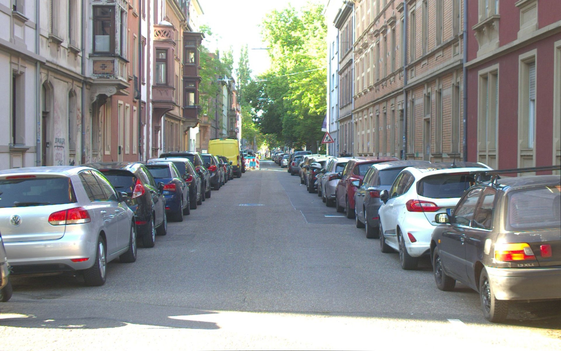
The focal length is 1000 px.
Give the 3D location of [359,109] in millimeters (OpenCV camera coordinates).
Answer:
(5450, -4205, 67810)

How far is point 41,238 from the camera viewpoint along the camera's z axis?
11533 mm

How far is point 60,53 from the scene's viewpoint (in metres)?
29.3

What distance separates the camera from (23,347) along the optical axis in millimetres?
8231

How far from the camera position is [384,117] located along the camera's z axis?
52008mm

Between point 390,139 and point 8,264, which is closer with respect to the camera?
point 8,264

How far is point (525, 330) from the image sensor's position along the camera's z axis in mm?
9529

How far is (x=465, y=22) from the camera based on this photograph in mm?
30645

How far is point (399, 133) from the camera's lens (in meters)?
45.8

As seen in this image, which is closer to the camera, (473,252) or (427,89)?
(473,252)

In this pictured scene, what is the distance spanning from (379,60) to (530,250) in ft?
151

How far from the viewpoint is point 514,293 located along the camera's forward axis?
30.2 feet

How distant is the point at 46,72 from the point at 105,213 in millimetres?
15981

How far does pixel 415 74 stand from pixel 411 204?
2708cm

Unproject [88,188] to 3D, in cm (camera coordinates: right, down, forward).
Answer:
(-227, 20, 1193)

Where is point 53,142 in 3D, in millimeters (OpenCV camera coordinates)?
(-6528, -843, 28964)

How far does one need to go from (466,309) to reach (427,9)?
1116 inches

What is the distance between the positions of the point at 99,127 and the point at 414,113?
1299cm

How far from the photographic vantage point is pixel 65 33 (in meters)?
29.5

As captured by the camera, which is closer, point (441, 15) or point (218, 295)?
point (218, 295)

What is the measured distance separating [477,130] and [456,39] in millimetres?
4718

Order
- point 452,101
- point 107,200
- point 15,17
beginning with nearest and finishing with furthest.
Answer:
point 107,200
point 15,17
point 452,101

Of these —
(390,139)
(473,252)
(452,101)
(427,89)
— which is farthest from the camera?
(390,139)
